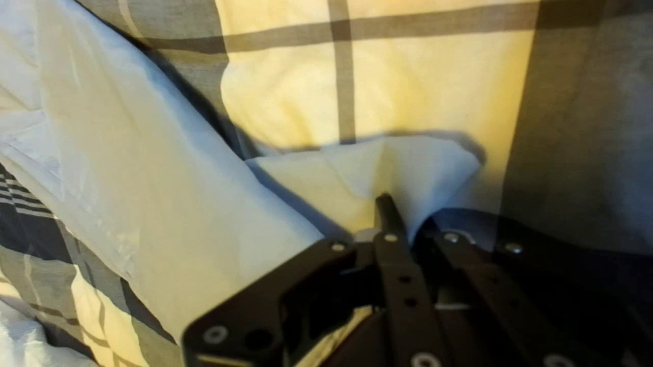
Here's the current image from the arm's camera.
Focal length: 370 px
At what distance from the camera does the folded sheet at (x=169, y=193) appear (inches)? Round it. around 9 inches
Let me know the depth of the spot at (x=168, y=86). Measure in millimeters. around 235 millimeters
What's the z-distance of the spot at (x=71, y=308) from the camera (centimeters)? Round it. around 46 centimeters
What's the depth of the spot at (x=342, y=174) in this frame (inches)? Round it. around 7 inches
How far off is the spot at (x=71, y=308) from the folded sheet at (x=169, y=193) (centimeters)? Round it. around 34 centimeters
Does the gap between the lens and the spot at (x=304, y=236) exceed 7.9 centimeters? yes
